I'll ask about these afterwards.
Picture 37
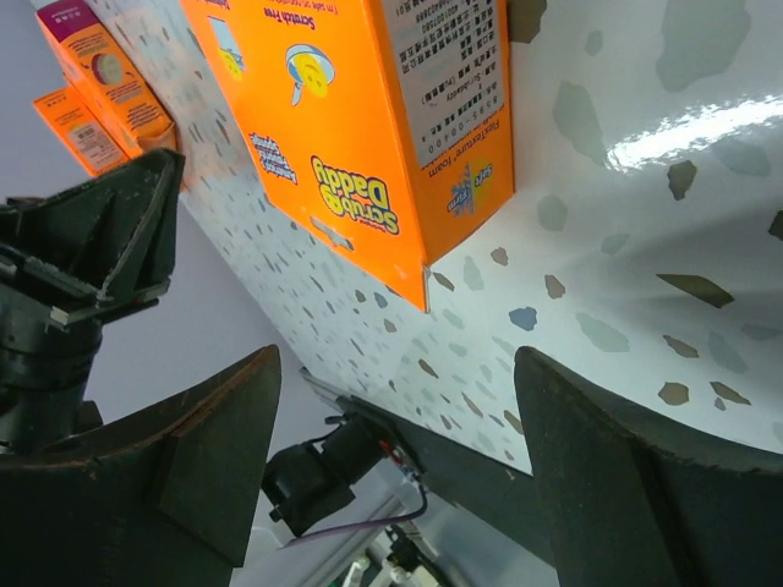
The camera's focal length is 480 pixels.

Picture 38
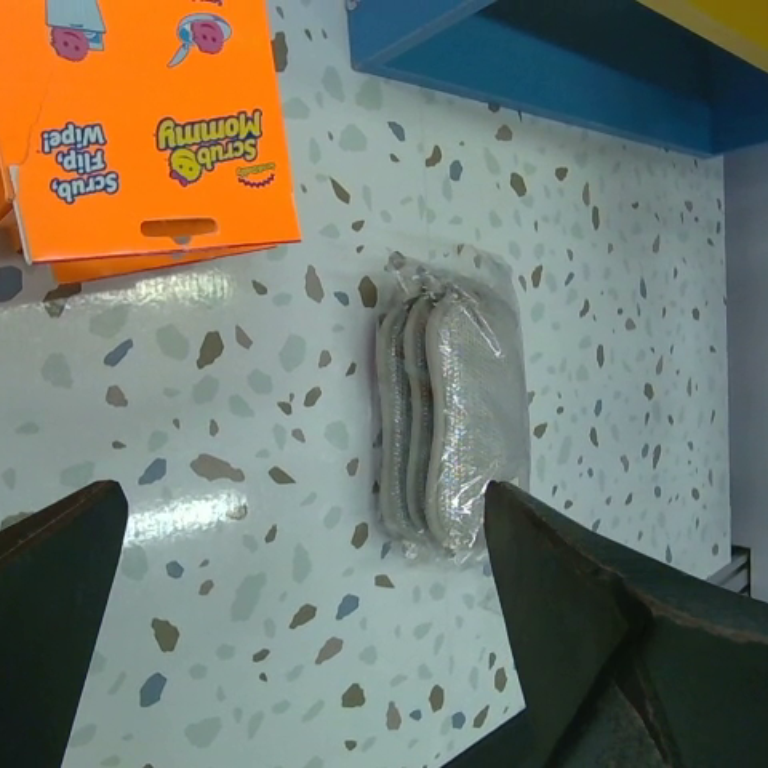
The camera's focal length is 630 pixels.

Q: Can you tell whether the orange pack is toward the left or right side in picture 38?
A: Left.
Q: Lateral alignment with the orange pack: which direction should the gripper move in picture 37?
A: Left.
